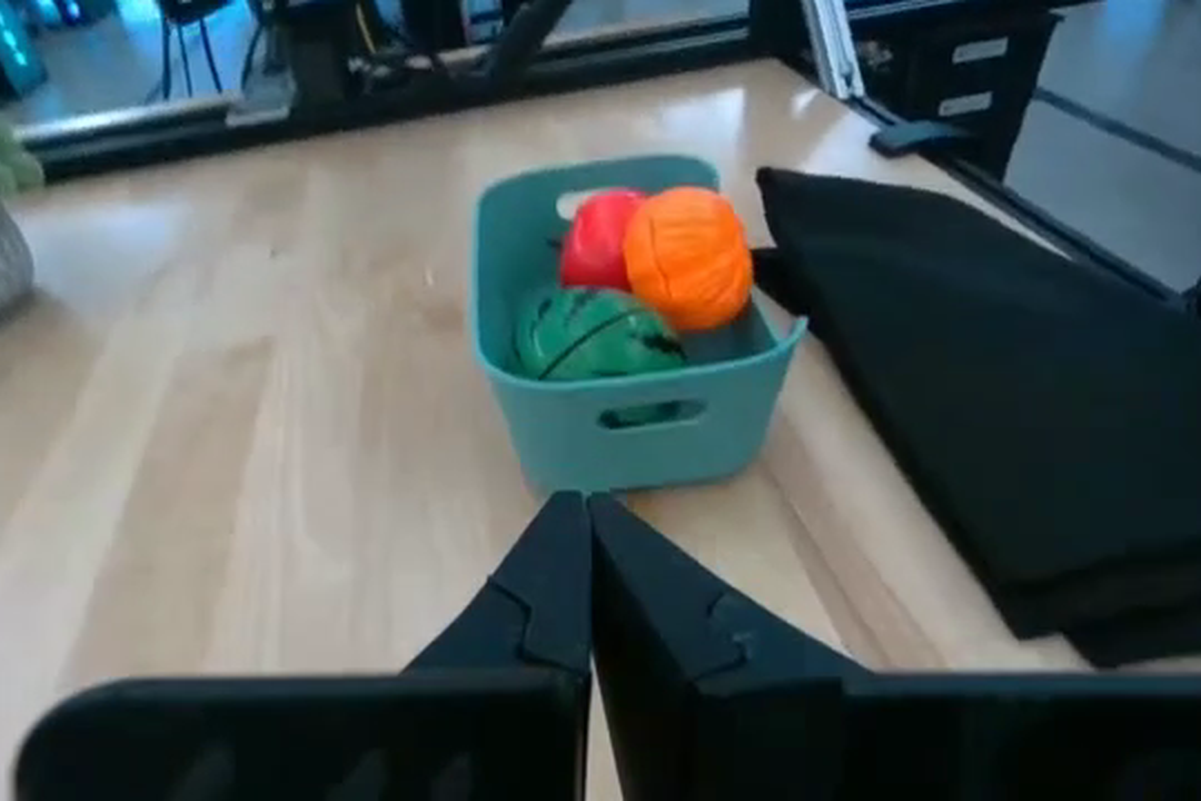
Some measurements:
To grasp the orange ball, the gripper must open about 4 cm.
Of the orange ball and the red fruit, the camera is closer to the orange ball.
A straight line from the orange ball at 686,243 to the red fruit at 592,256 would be 5 cm long.
